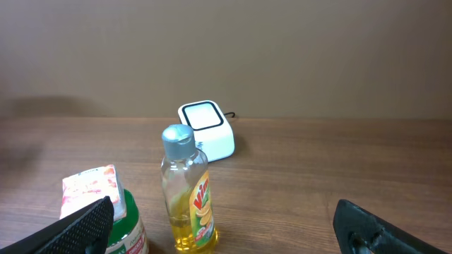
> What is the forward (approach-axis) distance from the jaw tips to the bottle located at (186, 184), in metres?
About 0.111 m
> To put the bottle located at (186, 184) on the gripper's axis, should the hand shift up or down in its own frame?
Down
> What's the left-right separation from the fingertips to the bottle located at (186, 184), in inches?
Left 1.5 in
